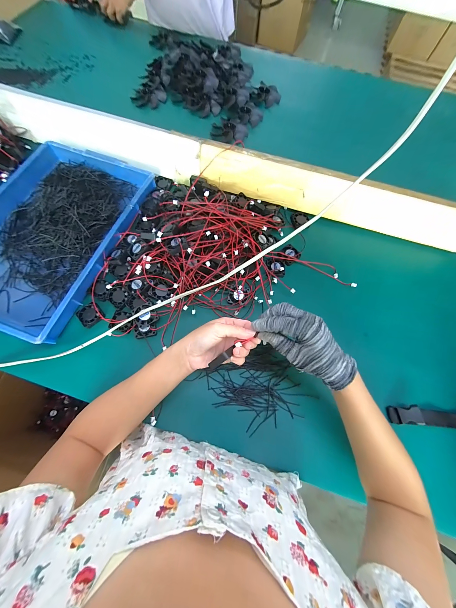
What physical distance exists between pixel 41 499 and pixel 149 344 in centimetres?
23.4

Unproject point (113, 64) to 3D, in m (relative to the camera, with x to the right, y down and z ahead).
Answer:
(-0.387, -0.808, 0.706)

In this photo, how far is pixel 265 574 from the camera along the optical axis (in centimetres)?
16.5

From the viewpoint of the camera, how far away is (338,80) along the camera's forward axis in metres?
0.627

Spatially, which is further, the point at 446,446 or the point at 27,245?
the point at 27,245

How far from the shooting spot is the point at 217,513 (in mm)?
186

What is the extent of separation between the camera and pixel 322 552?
0.644 ft

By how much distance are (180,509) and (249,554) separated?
66 millimetres

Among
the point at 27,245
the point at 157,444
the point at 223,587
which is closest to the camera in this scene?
the point at 223,587

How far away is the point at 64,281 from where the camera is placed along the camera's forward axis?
1.395 ft

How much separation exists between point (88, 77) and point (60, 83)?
8.9cm

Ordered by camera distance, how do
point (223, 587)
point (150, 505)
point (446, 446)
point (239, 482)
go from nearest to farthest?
point (223, 587)
point (150, 505)
point (239, 482)
point (446, 446)

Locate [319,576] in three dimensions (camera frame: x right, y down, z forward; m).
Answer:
(0.077, 0.231, 0.177)

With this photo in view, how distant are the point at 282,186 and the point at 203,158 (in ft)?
0.619

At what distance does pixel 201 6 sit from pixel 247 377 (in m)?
1.203

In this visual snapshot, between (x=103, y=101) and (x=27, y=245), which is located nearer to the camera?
(x=27, y=245)

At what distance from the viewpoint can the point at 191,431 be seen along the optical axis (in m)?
0.348

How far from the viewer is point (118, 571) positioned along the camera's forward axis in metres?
0.151

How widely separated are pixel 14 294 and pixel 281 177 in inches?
24.00

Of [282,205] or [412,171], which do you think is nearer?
[282,205]

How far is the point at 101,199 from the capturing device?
0.473 metres

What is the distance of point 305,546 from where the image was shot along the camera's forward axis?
0.634 ft

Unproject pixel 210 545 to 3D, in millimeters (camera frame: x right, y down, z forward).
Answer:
(-14, 196, 169)
